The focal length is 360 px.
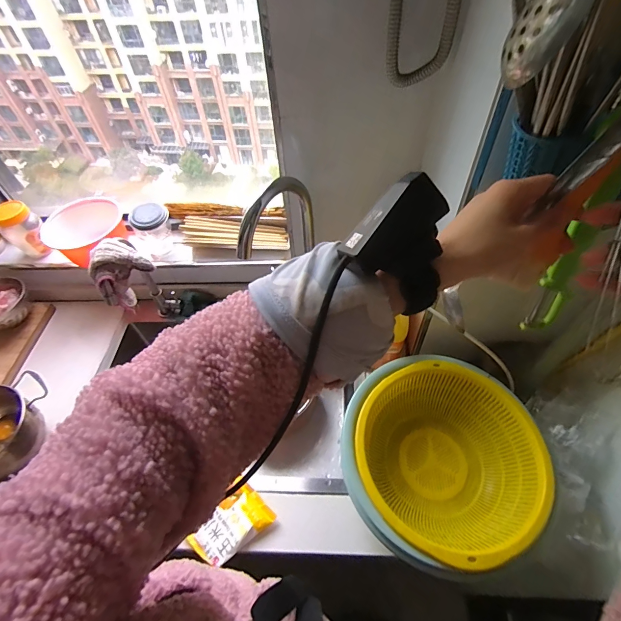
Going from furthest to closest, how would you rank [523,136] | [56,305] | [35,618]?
[56,305], [523,136], [35,618]

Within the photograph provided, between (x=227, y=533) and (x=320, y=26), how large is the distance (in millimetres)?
769

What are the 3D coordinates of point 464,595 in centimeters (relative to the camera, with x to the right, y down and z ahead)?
(43.7, 80.7, 100.5)

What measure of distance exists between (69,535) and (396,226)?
0.780ft

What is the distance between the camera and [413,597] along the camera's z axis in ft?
3.50

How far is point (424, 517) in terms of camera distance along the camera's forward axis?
0.55 meters

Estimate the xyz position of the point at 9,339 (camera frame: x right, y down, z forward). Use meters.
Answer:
(-0.689, 0.067, 0.811)

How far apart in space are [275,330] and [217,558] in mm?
505

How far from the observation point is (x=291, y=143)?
617mm

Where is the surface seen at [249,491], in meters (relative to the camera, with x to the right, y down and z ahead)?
(-0.105, 0.313, 0.613)

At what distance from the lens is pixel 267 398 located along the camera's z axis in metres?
0.24

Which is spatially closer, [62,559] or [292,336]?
[62,559]

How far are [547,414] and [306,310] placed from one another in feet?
1.80

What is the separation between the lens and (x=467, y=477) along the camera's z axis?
58.9 cm

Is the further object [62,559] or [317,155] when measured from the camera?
[317,155]

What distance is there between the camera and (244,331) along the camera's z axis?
229 millimetres

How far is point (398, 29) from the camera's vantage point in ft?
1.46

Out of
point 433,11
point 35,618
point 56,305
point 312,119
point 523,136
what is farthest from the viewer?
point 56,305

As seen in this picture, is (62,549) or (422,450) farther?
(422,450)

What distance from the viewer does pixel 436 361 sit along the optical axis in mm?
601

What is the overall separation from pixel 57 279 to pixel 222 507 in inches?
27.81

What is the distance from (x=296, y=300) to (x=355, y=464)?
379 millimetres

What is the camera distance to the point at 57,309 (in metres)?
0.90
